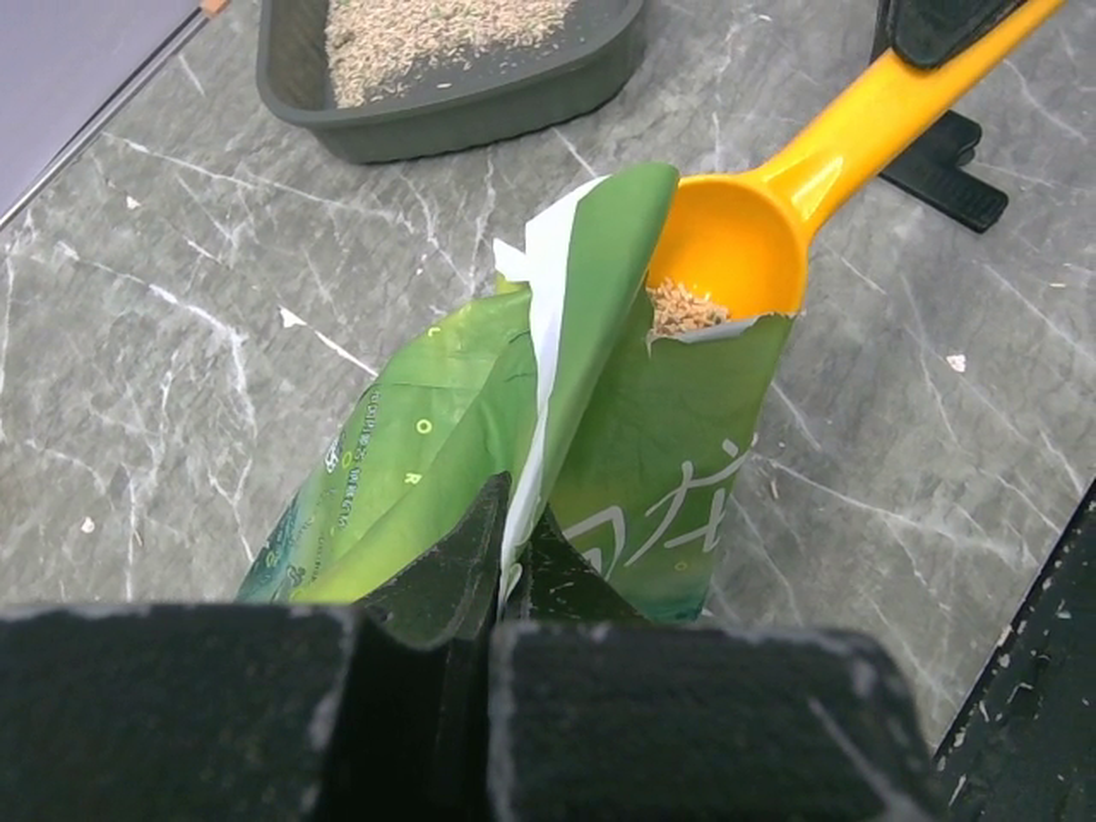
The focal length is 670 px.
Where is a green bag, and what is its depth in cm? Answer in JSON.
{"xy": [622, 428], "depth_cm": 16.6}
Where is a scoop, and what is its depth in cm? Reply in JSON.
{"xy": [740, 232], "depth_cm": 19.5}
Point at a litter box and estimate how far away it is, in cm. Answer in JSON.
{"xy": [519, 89], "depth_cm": 39.4}
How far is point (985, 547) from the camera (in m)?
0.298
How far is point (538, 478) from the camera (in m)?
0.111
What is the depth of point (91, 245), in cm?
50.3
